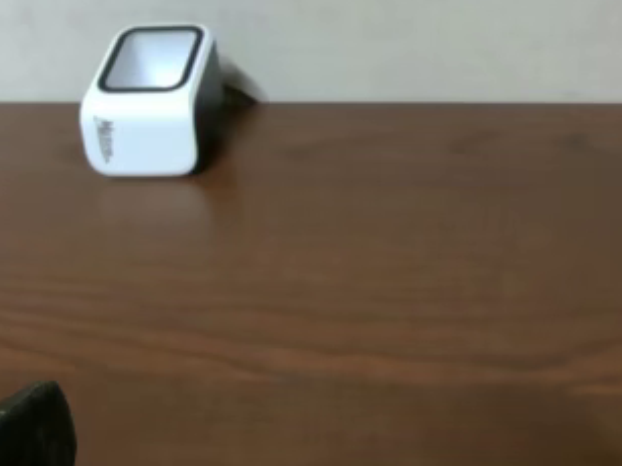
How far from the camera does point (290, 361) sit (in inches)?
13.68

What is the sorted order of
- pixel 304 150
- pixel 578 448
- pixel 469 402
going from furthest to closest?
pixel 304 150
pixel 469 402
pixel 578 448

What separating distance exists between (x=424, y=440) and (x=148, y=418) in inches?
5.15

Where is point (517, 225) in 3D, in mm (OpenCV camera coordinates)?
(138, -5, 427)

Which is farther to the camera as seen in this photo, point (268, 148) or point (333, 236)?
point (268, 148)

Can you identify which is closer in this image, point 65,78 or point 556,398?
point 556,398

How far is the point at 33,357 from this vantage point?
0.374m

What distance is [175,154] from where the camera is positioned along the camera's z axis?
516 mm

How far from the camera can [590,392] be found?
1.003 ft

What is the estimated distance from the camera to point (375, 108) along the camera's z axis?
1.998 ft

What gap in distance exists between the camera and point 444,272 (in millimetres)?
394

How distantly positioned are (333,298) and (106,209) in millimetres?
202

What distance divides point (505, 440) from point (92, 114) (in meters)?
0.379

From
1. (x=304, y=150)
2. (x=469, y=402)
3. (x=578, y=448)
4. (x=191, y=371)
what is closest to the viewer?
(x=578, y=448)

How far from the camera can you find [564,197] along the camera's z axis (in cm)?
44.9

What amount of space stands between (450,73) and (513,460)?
397 mm

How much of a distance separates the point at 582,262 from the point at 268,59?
357mm

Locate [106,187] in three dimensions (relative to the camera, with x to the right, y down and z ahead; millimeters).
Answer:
(-154, -36, 524)

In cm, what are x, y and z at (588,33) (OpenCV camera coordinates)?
(24.5, -17.6, 54.4)

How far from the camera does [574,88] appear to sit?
574 mm

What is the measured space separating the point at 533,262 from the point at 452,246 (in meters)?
0.052

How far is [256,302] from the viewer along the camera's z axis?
1.279 feet

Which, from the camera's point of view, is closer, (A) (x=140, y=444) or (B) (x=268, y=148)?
(A) (x=140, y=444)
